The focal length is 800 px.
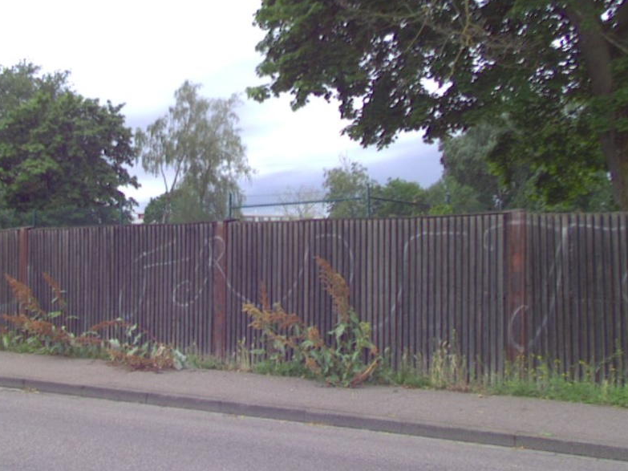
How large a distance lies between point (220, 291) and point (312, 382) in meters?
2.16

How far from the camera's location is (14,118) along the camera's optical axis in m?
62.6

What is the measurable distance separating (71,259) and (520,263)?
6.87 m

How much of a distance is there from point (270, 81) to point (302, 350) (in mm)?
8408

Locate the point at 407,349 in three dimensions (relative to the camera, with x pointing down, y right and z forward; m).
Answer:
(1.38, 1.11, 10.40)

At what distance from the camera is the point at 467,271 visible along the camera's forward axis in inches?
400

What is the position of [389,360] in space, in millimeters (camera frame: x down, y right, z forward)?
(1457, 849, 9959)

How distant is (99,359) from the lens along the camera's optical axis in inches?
473

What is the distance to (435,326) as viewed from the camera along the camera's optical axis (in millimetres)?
10296

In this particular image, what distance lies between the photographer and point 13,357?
12.1 m

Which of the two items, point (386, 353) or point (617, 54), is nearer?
point (386, 353)

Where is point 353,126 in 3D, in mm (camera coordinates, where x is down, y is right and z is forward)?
(-2320, 784, 18072)

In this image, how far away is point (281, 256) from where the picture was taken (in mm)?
11195

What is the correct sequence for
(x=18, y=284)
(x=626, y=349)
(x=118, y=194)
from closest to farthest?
(x=626, y=349), (x=18, y=284), (x=118, y=194)

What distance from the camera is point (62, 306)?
486 inches

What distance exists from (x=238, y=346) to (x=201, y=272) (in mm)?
1192

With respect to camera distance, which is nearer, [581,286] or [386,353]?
[581,286]

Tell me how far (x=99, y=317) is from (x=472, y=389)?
5.82 m

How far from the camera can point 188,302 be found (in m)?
11.8

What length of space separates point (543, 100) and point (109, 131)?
5290 cm

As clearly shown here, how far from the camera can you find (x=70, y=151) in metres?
63.0

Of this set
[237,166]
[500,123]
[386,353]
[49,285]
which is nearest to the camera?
[386,353]

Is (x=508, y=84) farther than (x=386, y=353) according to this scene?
Yes
